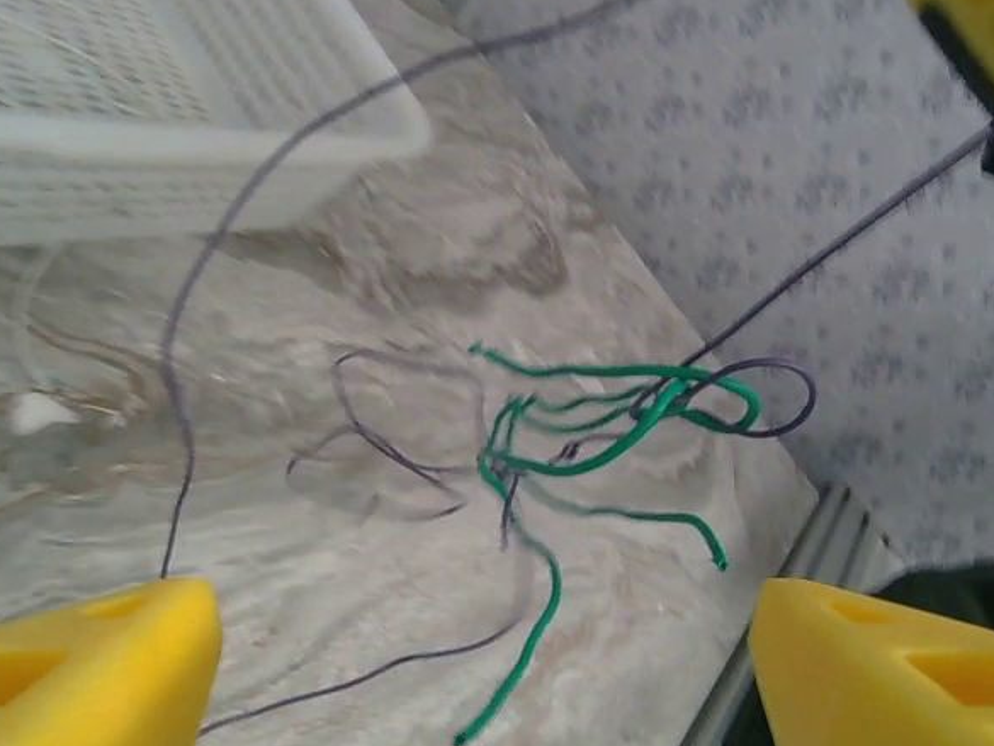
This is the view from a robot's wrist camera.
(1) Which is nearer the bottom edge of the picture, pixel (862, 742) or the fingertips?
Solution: pixel (862, 742)
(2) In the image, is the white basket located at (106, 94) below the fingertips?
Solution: no
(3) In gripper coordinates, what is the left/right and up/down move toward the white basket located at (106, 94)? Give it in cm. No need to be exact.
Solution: left: 21; up: 5
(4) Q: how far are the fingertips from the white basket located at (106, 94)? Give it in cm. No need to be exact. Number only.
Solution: 40
